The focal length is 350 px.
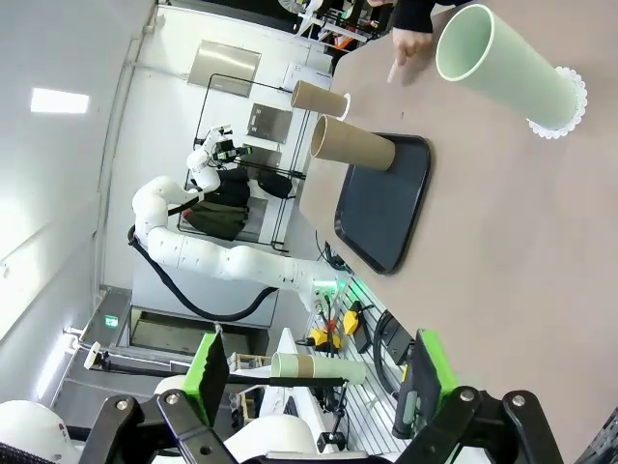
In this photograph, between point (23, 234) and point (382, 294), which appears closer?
point (382, 294)

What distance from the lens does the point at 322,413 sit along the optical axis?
986 millimetres

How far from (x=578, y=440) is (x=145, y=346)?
5.836 metres

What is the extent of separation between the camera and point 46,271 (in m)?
2.354

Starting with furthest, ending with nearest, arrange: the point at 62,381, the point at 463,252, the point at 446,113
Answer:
the point at 62,381 → the point at 446,113 → the point at 463,252

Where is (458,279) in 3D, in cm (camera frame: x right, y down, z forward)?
(20.6, 5.1, 46.1)

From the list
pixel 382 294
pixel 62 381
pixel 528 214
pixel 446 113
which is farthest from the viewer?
pixel 62 381

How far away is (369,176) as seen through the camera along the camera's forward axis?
2.555ft

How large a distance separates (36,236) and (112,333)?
7.881ft

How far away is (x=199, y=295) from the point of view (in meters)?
4.412

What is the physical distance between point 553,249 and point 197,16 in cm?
484.6

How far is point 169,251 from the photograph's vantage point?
1.021 m

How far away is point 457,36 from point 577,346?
34.1 centimetres

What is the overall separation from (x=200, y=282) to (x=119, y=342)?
149.7cm

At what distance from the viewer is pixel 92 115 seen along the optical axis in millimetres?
2925

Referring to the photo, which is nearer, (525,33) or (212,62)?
(525,33)

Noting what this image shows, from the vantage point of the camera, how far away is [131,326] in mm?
4823

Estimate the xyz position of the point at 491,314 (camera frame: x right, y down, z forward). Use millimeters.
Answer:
(224, 89, 392)

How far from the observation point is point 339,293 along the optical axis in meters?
1.139

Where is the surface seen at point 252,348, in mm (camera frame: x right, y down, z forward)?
(-880, 1565, 5005)

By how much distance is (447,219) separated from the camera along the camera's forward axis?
0.504 metres

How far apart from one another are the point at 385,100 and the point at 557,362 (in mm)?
663

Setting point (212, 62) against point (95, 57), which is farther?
point (212, 62)
